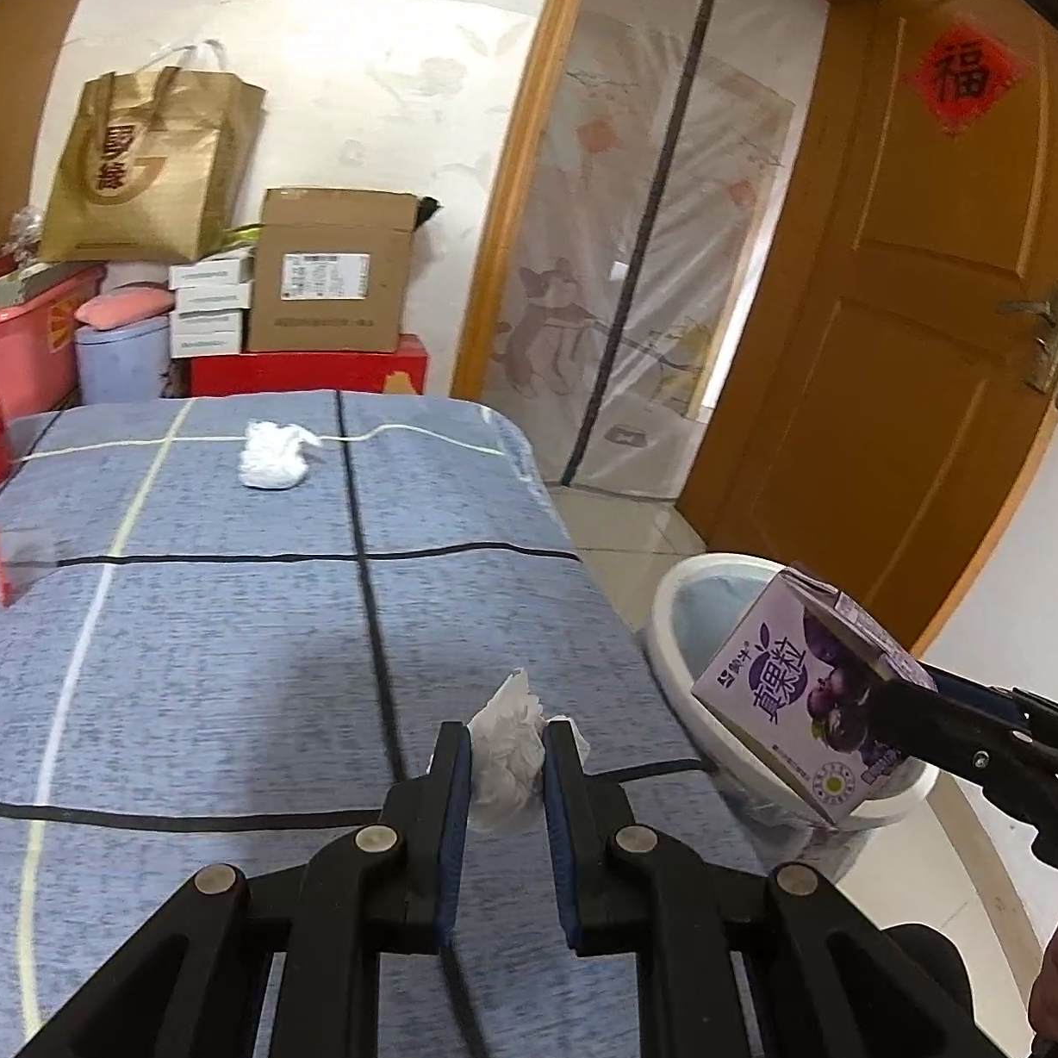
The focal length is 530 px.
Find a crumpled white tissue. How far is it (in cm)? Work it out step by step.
Position in the image: (507, 746)
Edges: (507, 676), (507, 833)
Span in the image = 833 − 676 = 157 px
Actual span ≈ 4.0 cm
Depth = focal length × actual span ÷ span in the image = 530 × 4.0 ÷ 157 = 13.5 cm
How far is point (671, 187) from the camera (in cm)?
99.9
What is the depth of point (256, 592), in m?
0.26
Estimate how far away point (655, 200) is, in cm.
102.2
